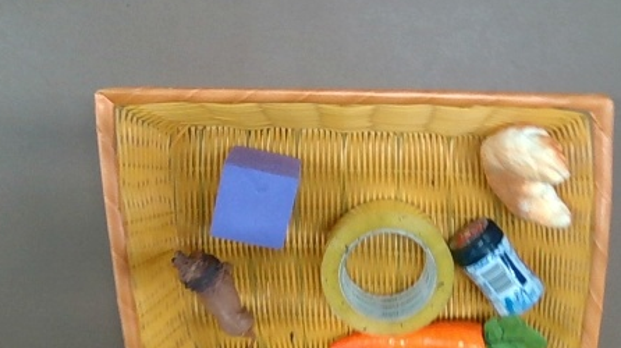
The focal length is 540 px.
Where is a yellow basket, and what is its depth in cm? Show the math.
Position in the image: (366, 146)
Edges: (111, 255), (607, 262)
Size in pixels = √((607 − 111)² + (262 − 255)²) = 496 px
Actual size ≈ 39.5 cm
Depth = focal length × actual size ÷ size in pixels = 540 × 39.5 ÷ 496 = 43.0 cm
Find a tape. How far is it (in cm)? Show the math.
Position in the image: (407, 311)
Edges: (322, 267), (453, 267)
Size in pixels = 453 − 322 = 131 px
Actual size ≈ 10.9 cm
Depth = focal length × actual size ÷ size in pixels = 540 × 10.9 ÷ 131 = 44.9 cm
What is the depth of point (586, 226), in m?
0.434
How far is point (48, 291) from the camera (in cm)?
51.1
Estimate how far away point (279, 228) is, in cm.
43.1
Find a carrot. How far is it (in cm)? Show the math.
Position in the image: (450, 343)
Edges: (333, 344), (485, 344)
Size in pixels = 485 − 333 = 152 px
Actual size ≈ 13.8 cm
Depth = focal length × actual size ÷ size in pixels = 540 × 13.8 ÷ 152 = 49.0 cm
